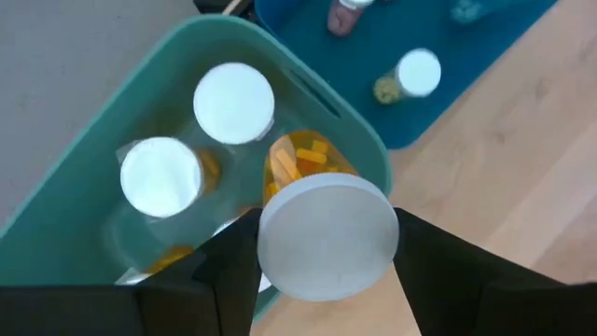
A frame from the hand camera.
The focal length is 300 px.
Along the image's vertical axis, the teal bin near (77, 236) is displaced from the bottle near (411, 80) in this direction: down.
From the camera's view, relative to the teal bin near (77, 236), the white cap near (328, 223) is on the right.
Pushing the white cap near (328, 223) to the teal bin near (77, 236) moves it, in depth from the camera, farther
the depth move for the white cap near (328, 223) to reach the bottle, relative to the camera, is farther
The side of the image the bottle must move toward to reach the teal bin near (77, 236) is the left.
